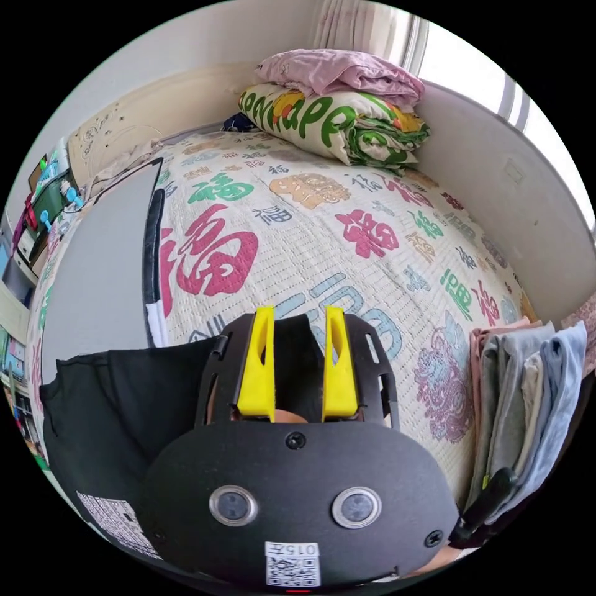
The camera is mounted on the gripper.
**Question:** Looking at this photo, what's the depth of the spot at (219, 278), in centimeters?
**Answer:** Roughly 22.4 centimeters

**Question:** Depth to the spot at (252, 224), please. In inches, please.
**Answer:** Roughly 11.2 inches

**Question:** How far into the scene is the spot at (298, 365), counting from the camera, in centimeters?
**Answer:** Roughly 17.9 centimeters

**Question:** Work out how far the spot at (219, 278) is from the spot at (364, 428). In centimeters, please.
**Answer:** Roughly 23.4 centimeters

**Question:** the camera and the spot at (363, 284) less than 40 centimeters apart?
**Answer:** Yes

